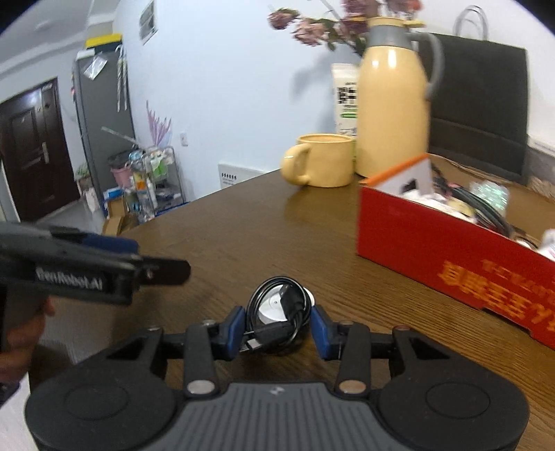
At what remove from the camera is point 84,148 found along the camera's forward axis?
72.52 inches

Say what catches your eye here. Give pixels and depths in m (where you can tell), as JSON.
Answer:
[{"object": "yellow mug", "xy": [324, 159], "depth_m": 0.391}, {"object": "white round charger", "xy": [274, 307], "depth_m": 0.149}, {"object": "yellow jug", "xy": [392, 111], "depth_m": 0.356}, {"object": "black cable", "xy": [274, 333]}, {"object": "wooden table", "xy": [242, 222], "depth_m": 0.330}]

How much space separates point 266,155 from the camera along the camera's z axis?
1.012 meters

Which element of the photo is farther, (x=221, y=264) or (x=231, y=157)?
(x=231, y=157)

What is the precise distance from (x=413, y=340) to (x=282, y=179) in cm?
42.1

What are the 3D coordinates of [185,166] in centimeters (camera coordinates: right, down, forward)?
(-62.3, -56.6, 158.7)

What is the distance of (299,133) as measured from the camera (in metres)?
0.843

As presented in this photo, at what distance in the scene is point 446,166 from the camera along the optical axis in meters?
0.321

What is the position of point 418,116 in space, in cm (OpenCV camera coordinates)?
(24.0, -23.0, 34.9)

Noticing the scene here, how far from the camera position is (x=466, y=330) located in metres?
0.154

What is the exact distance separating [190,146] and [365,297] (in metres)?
1.525

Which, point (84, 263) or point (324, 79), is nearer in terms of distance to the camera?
point (84, 263)

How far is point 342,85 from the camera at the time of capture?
1.551ft

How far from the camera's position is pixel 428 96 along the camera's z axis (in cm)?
31.9

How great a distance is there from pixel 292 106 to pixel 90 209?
9.233ft

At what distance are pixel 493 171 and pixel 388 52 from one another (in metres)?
0.307

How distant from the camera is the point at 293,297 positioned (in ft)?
0.488

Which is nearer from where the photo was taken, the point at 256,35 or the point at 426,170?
the point at 426,170
